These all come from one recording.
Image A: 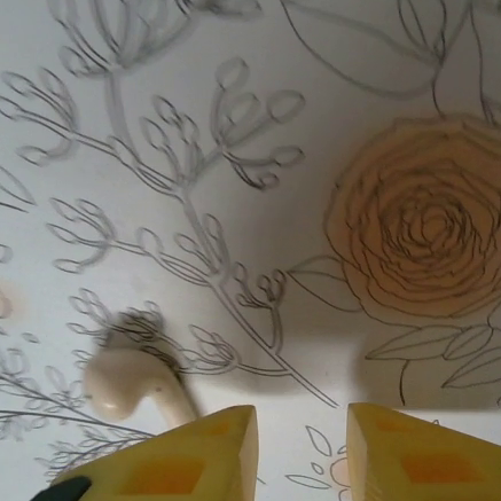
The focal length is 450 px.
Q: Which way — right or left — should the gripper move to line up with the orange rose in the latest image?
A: right
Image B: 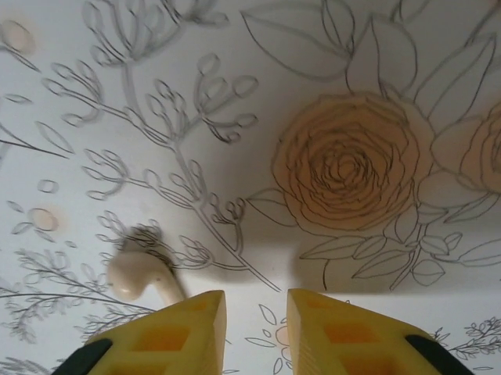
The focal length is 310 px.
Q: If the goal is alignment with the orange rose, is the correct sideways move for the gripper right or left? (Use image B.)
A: right
